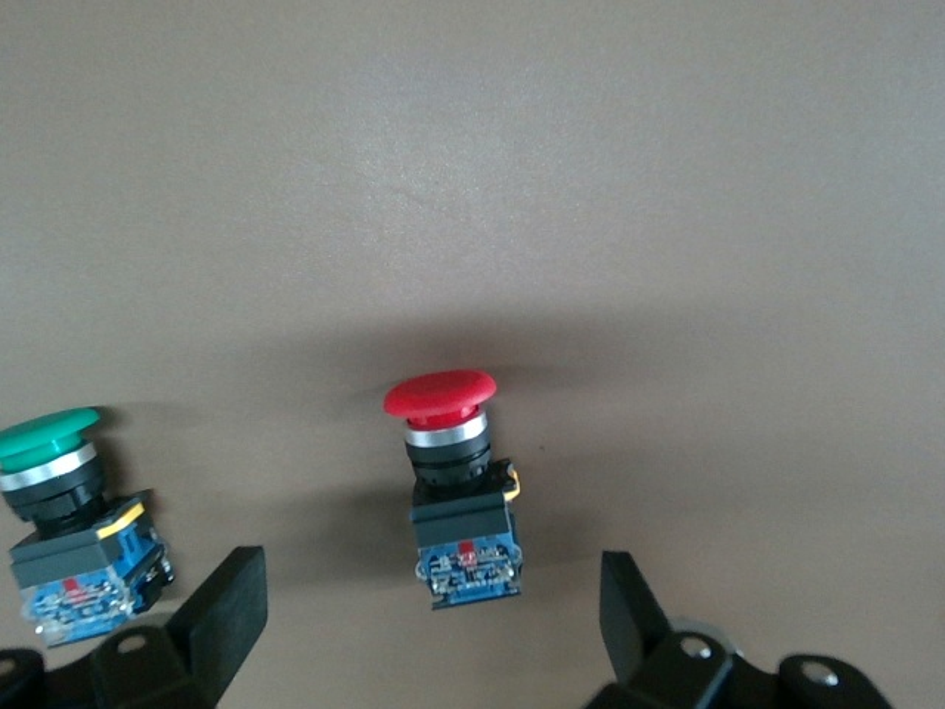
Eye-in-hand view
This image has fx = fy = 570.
[request] how far in front of the tool tip is the green-capped button seen at (31,443), along the approach
Answer in a sentence.
[reply] The green-capped button seen at (31,443) lies ahead of the gripper tips, along the gripper axis, by 2.8 centimetres.
[request] gripper pushed 2 centimetres where it points... still short of the red cap seen at (440,399)? (yes/no)
[reply] Yes
[request] Sideways move to line up with the green-capped button seen at (31,443), please. Answer in a sentence.
[reply] In the left-right direction, the green-capped button seen at (31,443) is displaced from the claw by 13.6 centimetres to the left.
[request] Estimate the vertical offset, in the gripper frame, from the end-effector axis to the green-capped button seen at (31,443). Answer in a sentence.
[reply] In the wrist view, the vertical jog that puts the tool tip in line with the green-capped button seen at (31,443) is 2.8 centimetres up.
[request] vertical offset of the red cap seen at (440,399) from the tool axis in the tool frame? Answer in a sentence.
[reply] In the wrist view, the vertical jog that puts the tool tip in line with the red cap seen at (440,399) is 4.2 centimetres up.
